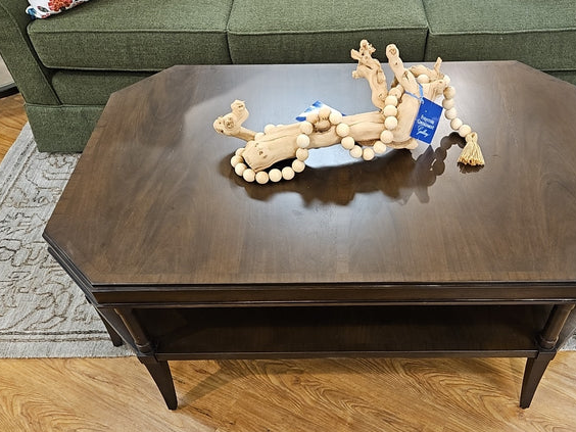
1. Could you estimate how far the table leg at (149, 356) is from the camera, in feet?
5.2
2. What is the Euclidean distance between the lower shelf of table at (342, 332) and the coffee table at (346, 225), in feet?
0.9
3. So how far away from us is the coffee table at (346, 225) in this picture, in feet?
4.8
